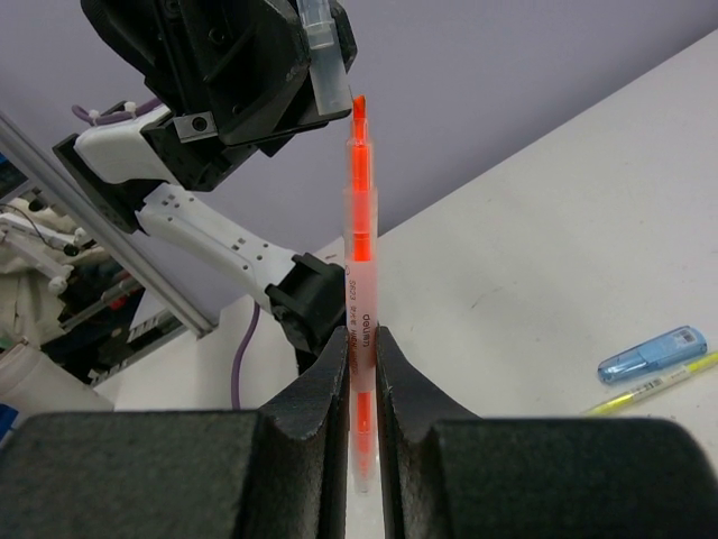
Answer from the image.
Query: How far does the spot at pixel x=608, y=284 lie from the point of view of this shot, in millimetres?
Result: The spot at pixel x=608, y=284 sits about 454 mm away.
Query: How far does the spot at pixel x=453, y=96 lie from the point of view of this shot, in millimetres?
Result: The spot at pixel x=453, y=96 sits about 706 mm away.
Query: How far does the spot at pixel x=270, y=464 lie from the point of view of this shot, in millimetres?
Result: The spot at pixel x=270, y=464 sits about 42 mm away.
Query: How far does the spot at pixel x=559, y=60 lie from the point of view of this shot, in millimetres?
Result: The spot at pixel x=559, y=60 sits about 714 mm away.
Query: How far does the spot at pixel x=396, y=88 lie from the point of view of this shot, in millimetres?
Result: The spot at pixel x=396, y=88 sits about 682 mm away.
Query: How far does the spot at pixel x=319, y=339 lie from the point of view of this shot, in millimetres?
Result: The spot at pixel x=319, y=339 sits about 469 mm away.
